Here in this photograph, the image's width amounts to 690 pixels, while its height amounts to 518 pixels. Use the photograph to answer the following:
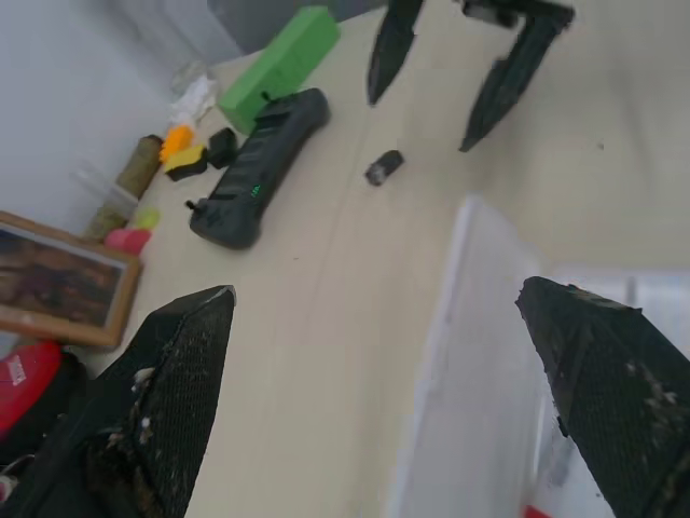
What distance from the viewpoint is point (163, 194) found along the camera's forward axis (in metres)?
0.633

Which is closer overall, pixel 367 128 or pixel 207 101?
pixel 367 128

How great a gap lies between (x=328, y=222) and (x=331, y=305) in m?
0.093

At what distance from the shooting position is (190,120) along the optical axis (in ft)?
2.273

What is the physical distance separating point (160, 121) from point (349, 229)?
522mm

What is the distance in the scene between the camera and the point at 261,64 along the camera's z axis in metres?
0.561

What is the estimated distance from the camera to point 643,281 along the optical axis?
246mm

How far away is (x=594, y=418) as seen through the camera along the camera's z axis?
74 millimetres

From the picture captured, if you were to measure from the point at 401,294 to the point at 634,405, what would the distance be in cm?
26.5

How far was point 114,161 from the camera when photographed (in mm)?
684

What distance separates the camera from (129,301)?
528 millimetres

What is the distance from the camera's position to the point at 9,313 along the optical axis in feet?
1.412

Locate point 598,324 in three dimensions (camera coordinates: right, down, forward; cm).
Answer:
(4.4, 1.1, 7.3)

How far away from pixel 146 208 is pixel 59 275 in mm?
166

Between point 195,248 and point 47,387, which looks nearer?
point 47,387

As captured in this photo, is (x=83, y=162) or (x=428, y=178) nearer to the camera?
(x=428, y=178)

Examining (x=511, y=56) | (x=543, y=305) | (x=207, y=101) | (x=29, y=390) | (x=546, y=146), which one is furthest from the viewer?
(x=207, y=101)

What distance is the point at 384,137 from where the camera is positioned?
43.6 cm

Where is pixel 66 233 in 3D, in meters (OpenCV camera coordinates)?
(-0.339, -0.034, 0.512)

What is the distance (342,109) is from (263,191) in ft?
0.467

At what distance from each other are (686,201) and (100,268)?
1.886ft

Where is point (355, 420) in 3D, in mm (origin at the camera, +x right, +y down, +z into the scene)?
(8, 111, 296)

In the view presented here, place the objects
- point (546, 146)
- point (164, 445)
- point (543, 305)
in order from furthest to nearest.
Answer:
1. point (546, 146)
2. point (543, 305)
3. point (164, 445)
